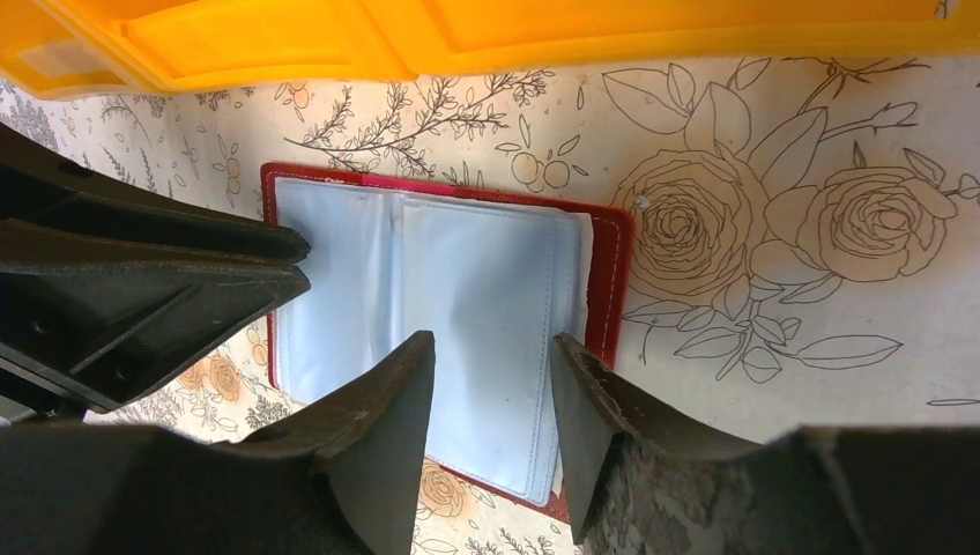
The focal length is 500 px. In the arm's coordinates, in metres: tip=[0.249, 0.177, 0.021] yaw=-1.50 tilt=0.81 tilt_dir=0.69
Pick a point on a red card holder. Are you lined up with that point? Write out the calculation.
Red card holder: at (610, 219)
Going straight down, the gripper lands at: (515, 331)
Gap right in the picture ~ 0.029 m
Gap up in the picture ~ 0.037 m
Picture right, in the arm's axes = (cos(yaw), sin(yaw)) = (cos(-1.50), sin(-1.50)) = (0.071, -0.997)
Picture up, in the arm's axes = (-sin(yaw), cos(yaw)) = (0.997, 0.071)
Move = gap right * picture right + gap up * picture up = 0.029 * (0.071, -0.997) + 0.037 * (0.997, 0.071) = (0.039, -0.026) m
Goal = tip + move = (0.249, 0.177) + (0.039, -0.026) = (0.288, 0.151) m
Length of the move = sqrt(0.039**2 + (-0.026)**2) = 0.047 m
Lined up (within 0.02 m)? 0.047 >= 0.02, so no
